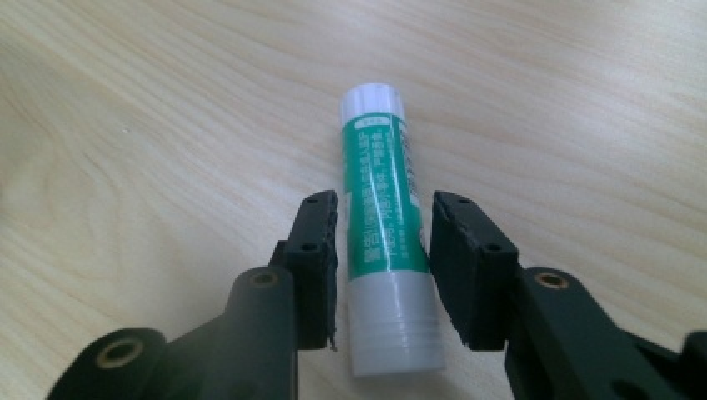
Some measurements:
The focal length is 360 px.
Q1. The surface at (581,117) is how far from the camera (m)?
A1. Roughly 0.156 m.

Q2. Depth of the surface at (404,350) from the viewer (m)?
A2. 0.078 m or so.

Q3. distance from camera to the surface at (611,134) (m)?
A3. Maybe 0.152 m.

